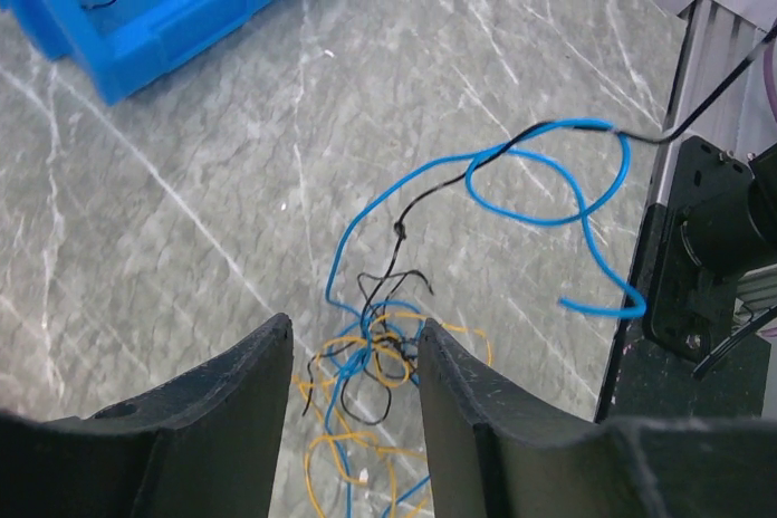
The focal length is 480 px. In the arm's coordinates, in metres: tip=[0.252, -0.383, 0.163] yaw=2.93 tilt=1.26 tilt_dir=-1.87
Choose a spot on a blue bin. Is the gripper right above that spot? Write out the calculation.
Blue bin: at (127, 39)
Going straight down, the gripper lands at: (302, 385)
Gap right in the image: about -0.112 m
Gap up in the image: about 0.169 m
Image right, in the arm's axes = (cos(yaw), sin(yaw)) = (cos(2.93), sin(2.93)) = (-0.978, 0.210)
Image up, in the arm's axes = (-sin(yaw), cos(yaw)) = (-0.210, -0.978)
Move = gap right * image right + gap up * image up = -0.112 * (-0.978, 0.210) + 0.169 * (-0.210, -0.978) = (0.074, -0.189) m
Target = tip + move = (0.252, -0.383) + (0.074, -0.189) = (0.326, -0.572) m
Length of the move = sqrt(0.074^2 + (-0.189)^2) = 0.203 m
Lined up (within 0.02 m)? 0.203 >= 0.02, so no
